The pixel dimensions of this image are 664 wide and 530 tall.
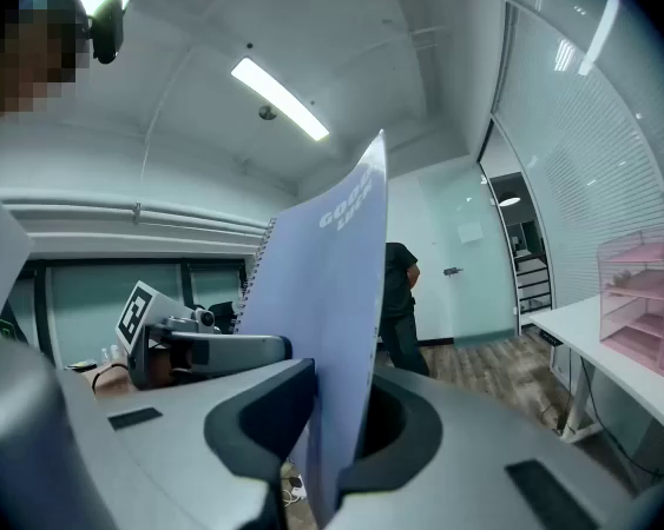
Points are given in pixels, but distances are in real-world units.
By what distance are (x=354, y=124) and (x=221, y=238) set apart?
8.854 feet

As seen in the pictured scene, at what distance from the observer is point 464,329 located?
1.89 m

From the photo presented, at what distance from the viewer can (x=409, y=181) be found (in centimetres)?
239.2

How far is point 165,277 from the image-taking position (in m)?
1.57

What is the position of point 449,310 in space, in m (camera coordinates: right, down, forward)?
(1.511, 0.570, 2.008)

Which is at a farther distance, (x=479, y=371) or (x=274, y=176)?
(x=274, y=176)

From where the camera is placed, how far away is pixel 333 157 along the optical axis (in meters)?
2.80

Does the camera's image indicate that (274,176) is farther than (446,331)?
Yes

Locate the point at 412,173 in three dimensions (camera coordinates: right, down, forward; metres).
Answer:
(1.192, -1.365, 2.382)

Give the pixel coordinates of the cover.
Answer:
(336, 331)

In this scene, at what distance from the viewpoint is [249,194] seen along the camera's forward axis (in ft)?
8.50

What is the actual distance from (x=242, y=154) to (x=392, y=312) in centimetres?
302.6

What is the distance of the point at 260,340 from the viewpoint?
0.414 ft

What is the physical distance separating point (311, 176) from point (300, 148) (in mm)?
675

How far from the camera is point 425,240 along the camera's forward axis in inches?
88.11

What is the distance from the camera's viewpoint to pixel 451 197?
6.826 ft

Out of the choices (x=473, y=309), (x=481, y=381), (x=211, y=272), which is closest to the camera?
(x=481, y=381)

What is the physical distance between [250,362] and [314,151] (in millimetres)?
3394
